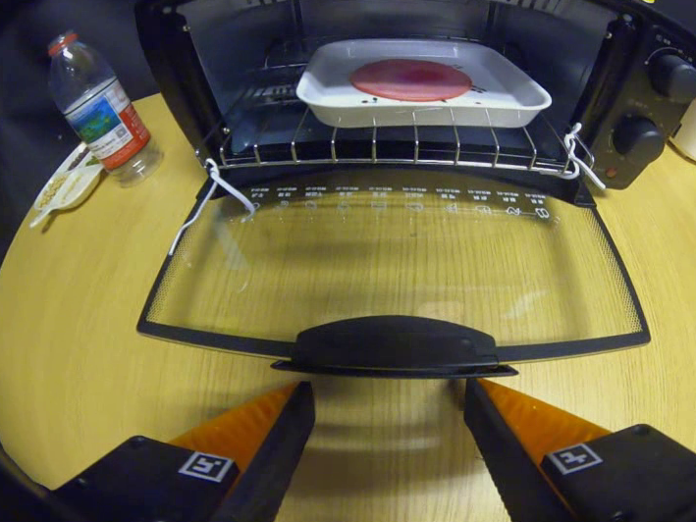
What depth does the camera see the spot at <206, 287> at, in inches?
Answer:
8.0 in from the camera.
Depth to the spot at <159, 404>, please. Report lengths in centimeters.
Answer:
It's roughly 15.8 cm from the lens.
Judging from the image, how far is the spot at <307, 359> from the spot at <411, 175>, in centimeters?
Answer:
I get 17.6 cm.
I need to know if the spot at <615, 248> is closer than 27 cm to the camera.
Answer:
Yes
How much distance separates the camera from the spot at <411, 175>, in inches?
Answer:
Approximately 9.4 in.
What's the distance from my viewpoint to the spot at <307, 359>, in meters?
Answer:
0.147 m from the camera.
